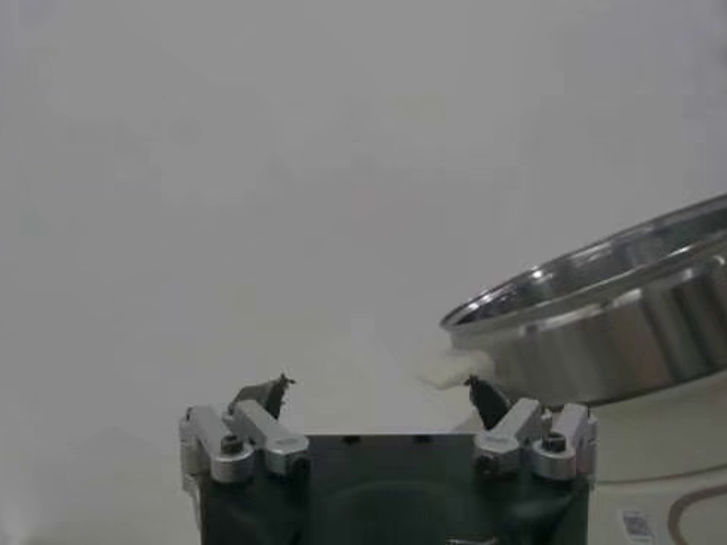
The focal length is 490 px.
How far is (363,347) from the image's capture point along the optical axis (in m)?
0.703

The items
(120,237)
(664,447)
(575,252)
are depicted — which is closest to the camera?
(664,447)

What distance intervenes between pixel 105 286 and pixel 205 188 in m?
0.186

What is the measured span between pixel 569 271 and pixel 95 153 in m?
0.608

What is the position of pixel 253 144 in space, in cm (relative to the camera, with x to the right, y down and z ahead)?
(-15.4, -17.9, 68.1)

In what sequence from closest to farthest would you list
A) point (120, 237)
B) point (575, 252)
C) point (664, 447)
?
point (664, 447)
point (575, 252)
point (120, 237)

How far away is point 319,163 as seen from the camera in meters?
0.697

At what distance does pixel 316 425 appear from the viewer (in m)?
0.690

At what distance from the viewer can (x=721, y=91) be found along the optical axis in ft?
2.559

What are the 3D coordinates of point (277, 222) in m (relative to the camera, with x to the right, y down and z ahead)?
(-0.122, -0.070, 0.686)

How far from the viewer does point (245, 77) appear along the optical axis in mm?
676

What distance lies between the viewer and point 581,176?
2.466ft

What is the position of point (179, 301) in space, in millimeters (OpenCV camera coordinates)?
(-252, 40, 661)

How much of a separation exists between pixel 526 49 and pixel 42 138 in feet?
2.269

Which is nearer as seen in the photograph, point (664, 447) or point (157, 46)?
point (664, 447)

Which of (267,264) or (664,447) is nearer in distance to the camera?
(664,447)

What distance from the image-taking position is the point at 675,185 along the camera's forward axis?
0.770 m

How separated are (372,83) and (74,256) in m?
0.475

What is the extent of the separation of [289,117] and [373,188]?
0.513 feet

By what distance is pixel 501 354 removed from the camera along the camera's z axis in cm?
34.0

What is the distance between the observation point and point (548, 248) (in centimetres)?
74.2

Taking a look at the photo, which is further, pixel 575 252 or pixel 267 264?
pixel 267 264

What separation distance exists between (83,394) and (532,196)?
2.275 ft
